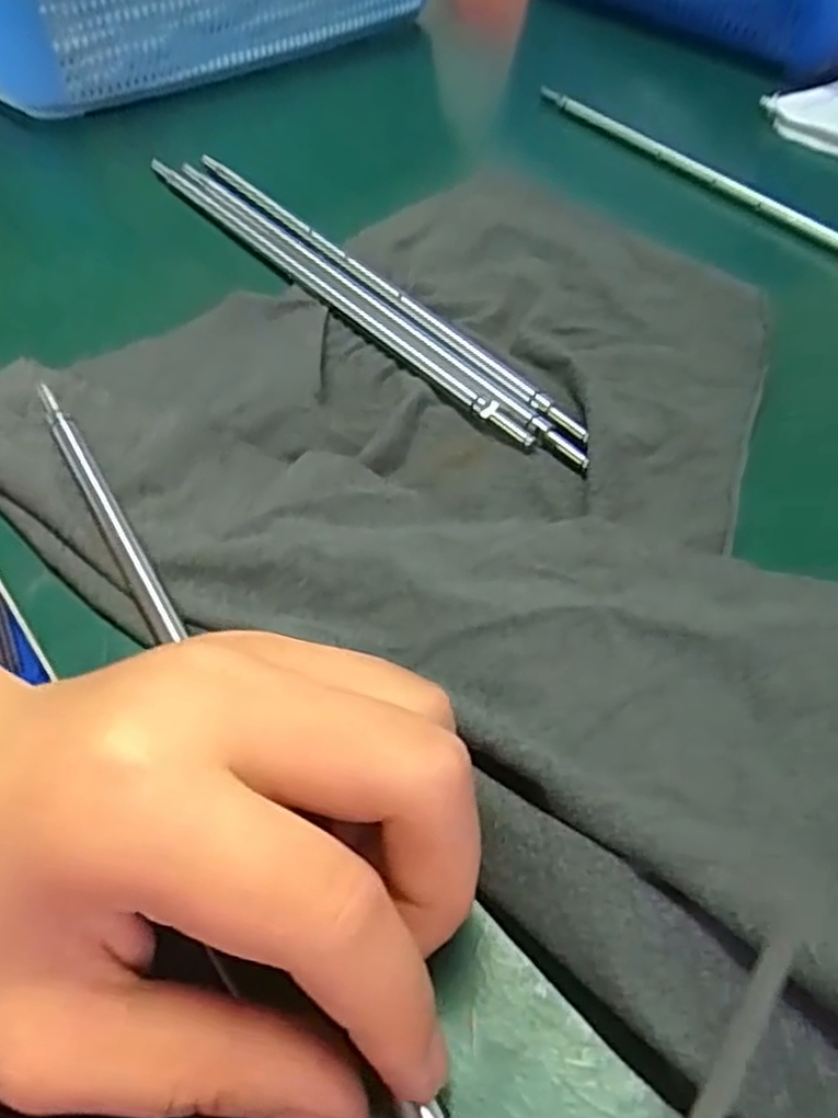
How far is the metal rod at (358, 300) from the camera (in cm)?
31.5
